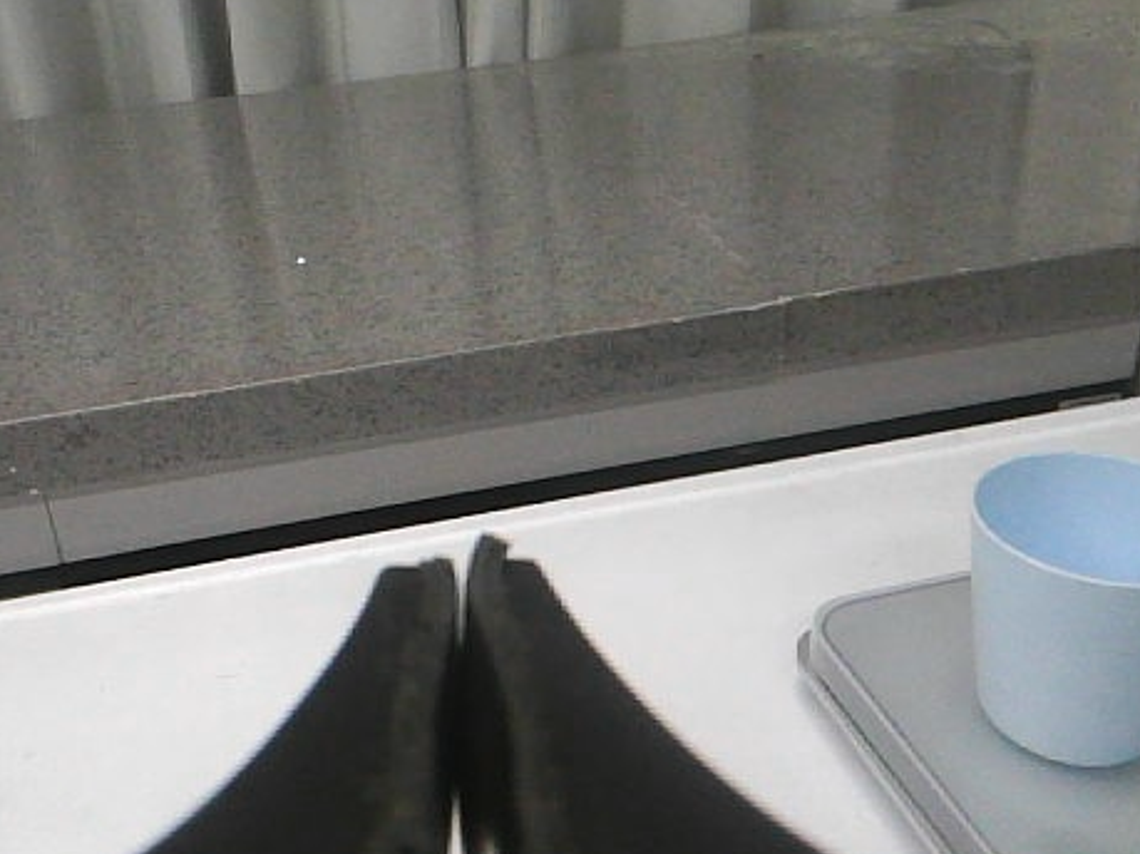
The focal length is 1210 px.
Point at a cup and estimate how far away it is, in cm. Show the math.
Position in the image: (1103, 557)
Opposite edges: (1021, 745), (1128, 459)
Apparent size = √((1128 − 1021)² + (745 − 459)²) = 305 px
True size ≈ 10.2 cm
Distance from the camera = focal length × true size / apparent size = 1210 × 10.2 / 305 = 40.5 cm
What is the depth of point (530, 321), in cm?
61.5
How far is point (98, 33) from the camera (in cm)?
111.4
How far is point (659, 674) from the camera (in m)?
0.514
